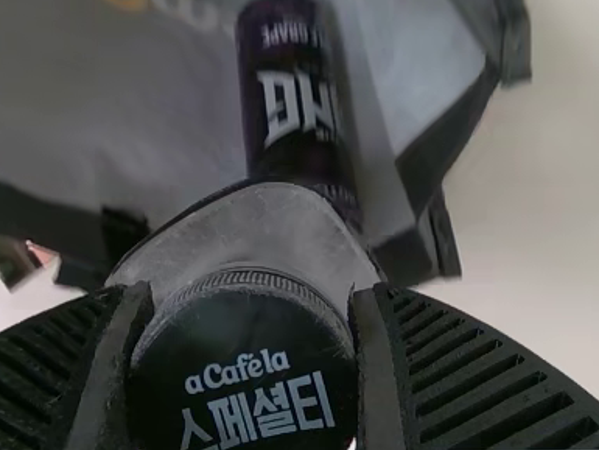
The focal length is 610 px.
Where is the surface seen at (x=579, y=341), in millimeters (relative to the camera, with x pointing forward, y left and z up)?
(355, -164, -68)

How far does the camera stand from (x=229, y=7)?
1.273ft

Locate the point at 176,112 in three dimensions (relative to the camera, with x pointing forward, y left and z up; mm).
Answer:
(339, 68, 61)

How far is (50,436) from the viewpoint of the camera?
76 mm

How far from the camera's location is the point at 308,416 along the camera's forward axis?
0.10 metres

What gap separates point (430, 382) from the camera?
3.50 inches

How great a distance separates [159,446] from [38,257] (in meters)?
0.31

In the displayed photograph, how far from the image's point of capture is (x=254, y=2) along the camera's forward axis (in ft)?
1.18

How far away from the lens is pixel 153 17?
0.37 metres

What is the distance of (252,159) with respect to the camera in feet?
1.06

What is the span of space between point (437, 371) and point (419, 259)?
206 millimetres

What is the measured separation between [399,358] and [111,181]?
22.8 cm

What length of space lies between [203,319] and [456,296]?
0.29 metres

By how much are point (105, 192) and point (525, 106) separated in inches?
10.56

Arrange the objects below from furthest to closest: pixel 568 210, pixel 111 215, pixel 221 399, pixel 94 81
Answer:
pixel 568 210 → pixel 94 81 → pixel 111 215 → pixel 221 399

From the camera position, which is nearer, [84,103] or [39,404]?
[39,404]

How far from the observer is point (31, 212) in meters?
0.26

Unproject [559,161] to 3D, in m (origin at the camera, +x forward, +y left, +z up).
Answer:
(0.387, -0.163, 0.040)

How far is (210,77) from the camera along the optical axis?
0.36 m

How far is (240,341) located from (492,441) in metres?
0.04

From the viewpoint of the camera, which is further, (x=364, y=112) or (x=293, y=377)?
(x=364, y=112)

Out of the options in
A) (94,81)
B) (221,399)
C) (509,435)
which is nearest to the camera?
(509,435)

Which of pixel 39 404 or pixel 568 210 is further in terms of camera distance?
pixel 568 210
